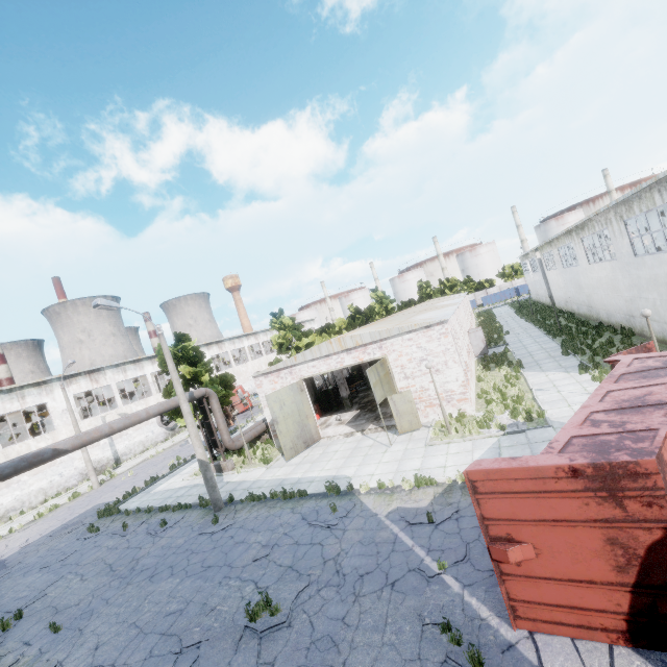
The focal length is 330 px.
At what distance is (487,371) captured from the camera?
23078 millimetres

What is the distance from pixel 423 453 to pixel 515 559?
8.66m

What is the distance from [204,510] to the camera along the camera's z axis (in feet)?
52.2

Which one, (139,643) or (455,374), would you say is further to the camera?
(455,374)

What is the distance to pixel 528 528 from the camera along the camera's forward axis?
5746 millimetres

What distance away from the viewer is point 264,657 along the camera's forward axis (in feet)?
23.9

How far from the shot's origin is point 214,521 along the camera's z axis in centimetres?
1408

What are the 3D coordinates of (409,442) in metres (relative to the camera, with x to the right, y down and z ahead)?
(3.63, 5.24, 16.03)

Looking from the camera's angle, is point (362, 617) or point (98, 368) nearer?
point (362, 617)

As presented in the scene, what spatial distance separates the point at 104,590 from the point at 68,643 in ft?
7.15

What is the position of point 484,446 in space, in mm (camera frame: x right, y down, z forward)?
(5997, 4503, 13281)

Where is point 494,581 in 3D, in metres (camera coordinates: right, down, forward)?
(3.50, 5.38, 7.25)

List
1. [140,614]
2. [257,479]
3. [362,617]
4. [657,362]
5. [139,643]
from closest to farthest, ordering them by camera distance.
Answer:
[362,617] < [657,362] < [139,643] < [140,614] < [257,479]

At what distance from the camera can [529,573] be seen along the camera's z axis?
231 inches

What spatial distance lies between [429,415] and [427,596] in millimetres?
10921

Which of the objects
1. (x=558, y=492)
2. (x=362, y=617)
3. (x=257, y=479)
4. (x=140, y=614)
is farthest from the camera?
(x=257, y=479)

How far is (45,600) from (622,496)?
60.7 ft

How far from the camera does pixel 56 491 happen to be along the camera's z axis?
28.2 metres

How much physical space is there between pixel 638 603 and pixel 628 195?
58.2 feet

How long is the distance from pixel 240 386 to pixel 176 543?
2701 centimetres

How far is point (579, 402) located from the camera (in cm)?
1425

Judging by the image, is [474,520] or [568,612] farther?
[474,520]

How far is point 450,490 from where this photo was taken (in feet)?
36.4
